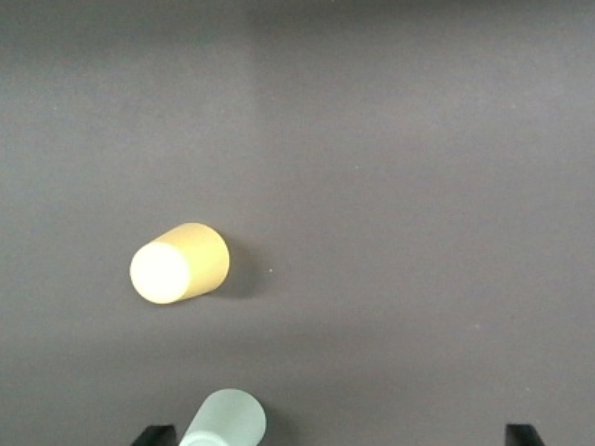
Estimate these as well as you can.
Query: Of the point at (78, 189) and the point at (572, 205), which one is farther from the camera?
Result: The point at (78, 189).
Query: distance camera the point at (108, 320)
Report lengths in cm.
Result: 63.2 centimetres.
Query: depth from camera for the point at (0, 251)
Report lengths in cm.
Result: 64.7 centimetres.
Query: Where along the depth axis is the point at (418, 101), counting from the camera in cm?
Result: 54.2 centimetres.
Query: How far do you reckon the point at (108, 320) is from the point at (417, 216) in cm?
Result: 35.3 centimetres.
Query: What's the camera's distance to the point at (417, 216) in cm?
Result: 55.4 centimetres.
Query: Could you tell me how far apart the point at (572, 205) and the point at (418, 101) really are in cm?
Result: 18.4 centimetres.
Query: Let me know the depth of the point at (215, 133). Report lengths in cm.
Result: 58.5 centimetres.
